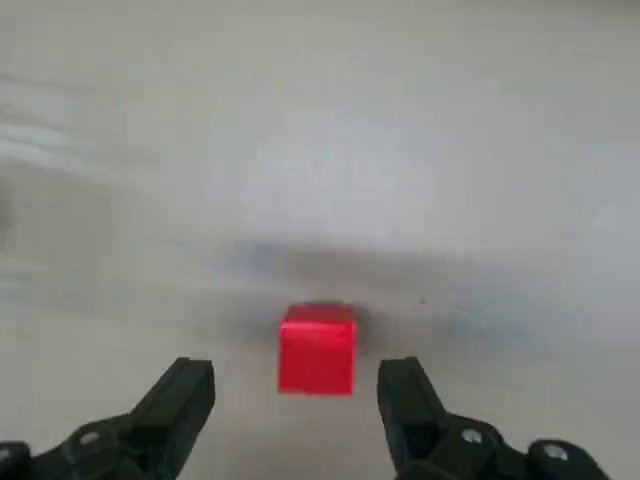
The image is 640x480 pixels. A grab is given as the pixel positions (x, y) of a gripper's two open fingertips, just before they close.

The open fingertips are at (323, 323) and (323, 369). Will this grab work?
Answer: No

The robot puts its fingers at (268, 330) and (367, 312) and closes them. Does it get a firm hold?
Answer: Yes

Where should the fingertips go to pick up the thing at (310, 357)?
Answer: [[270, 344], [368, 348]]

